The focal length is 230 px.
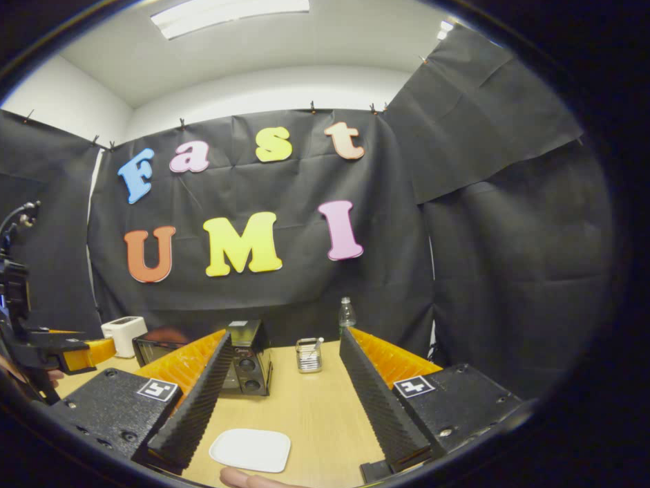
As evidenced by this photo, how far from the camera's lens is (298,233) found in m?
1.034

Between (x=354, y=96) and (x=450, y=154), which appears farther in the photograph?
(x=354, y=96)

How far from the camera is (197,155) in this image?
1.022 meters

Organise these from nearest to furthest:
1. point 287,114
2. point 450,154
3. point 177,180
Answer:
point 450,154, point 177,180, point 287,114

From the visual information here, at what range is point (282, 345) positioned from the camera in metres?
0.902

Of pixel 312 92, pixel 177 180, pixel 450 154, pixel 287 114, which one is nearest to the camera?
pixel 450 154

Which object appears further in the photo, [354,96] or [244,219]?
[354,96]

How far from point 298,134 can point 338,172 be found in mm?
381

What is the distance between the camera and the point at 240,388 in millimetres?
405

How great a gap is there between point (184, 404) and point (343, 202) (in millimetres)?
1080

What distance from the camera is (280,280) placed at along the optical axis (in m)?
0.965

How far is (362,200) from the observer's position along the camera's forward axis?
1083 millimetres

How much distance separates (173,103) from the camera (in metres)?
1.534

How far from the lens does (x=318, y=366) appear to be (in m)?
0.577

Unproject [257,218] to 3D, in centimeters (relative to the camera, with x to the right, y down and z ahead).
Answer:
(-31.9, -14.3, 102.6)

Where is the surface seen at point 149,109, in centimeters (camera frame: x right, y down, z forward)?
(-193.2, -186.7, 151.6)

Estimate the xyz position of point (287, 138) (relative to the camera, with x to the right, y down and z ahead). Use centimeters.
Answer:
(-19.1, -70.0, 115.5)

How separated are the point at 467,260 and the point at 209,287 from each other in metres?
1.133

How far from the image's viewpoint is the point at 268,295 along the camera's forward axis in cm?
94.1

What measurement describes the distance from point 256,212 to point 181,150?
686mm

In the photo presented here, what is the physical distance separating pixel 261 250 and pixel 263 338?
517mm

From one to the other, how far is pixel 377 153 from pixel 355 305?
3.063 feet
